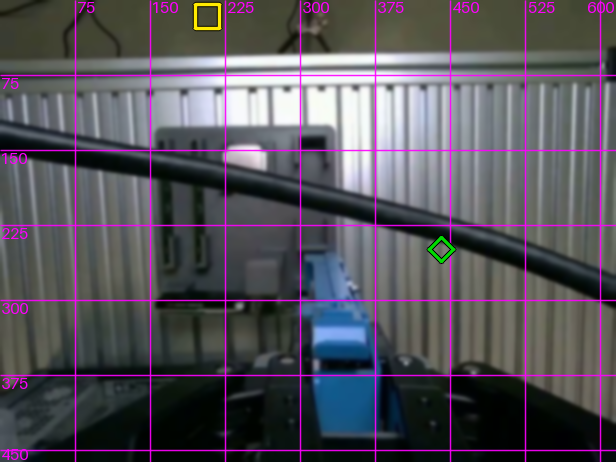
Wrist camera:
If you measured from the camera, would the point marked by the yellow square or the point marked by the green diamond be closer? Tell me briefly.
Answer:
The point marked by the green diamond.
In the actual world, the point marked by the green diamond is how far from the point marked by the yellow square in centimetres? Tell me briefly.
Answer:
Looks like 117.3 cm.
